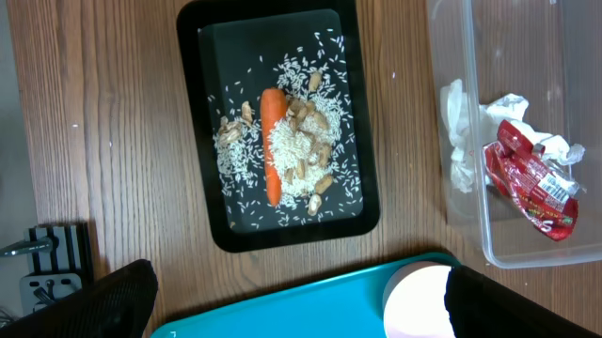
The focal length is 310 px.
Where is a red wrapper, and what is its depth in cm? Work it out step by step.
Position in the image: (525, 179)
Opposite edges: (493, 141), (575, 222)
Apparent size = sqrt((575 - 493)^2 + (222 - 141)^2) = 115 px
Actual size: about 11.8 cm
Distance from the camera = focal length * actual size / apparent size = 310 * 11.8 / 115 = 31.8 cm
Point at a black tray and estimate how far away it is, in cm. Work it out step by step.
Position in the image: (201, 14)
Opposite edges: (195, 129), (365, 108)
Apparent size = sqrt((365 - 195)^2 + (129 - 108)^2) = 171 px
Actual size: about 20.0 cm
Distance from the camera = focal length * actual size / apparent size = 310 * 20.0 / 171 = 36.3 cm
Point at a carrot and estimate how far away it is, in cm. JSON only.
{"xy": [275, 107], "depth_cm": 33.0}
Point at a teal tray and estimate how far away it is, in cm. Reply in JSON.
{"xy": [331, 308], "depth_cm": 38.1}
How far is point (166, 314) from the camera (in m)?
0.380
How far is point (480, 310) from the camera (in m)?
0.079
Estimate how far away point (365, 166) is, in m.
0.365
